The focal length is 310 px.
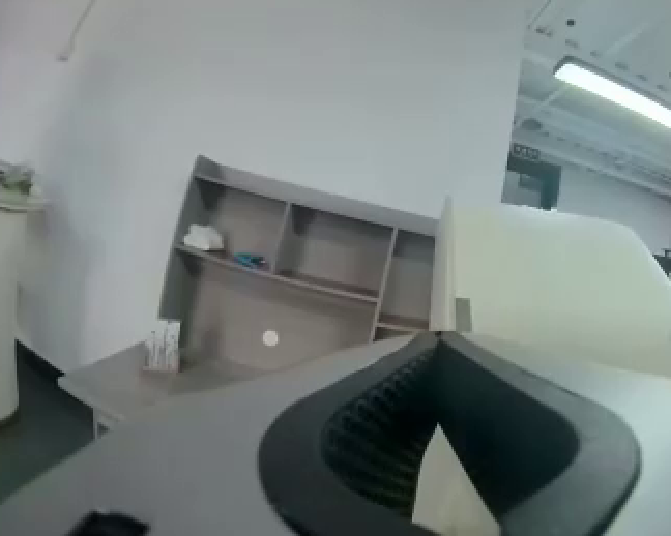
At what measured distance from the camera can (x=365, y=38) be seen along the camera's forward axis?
951 millimetres

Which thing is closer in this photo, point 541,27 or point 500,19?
point 500,19

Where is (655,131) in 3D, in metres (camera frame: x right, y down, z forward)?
(3.346, -1.255, 1.953)

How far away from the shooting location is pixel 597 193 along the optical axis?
3216mm

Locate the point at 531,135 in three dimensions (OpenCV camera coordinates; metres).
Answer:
(2.265, -1.489, 2.931)

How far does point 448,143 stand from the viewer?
3.137 feet

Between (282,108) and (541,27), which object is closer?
(282,108)

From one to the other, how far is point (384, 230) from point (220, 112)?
0.71 meters

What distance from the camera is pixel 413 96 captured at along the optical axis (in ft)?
3.13

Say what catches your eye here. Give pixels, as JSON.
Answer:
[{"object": "board", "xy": [549, 265]}]

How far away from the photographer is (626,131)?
6.803ft

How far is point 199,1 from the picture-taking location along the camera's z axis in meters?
1.01

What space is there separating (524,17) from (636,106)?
1.32 metres

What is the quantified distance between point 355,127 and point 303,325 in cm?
67.7

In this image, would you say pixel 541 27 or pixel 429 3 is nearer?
pixel 429 3

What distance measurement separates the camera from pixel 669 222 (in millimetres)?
3075

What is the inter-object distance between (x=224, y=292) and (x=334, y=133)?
0.64 metres

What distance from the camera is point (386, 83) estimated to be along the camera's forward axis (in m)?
0.96
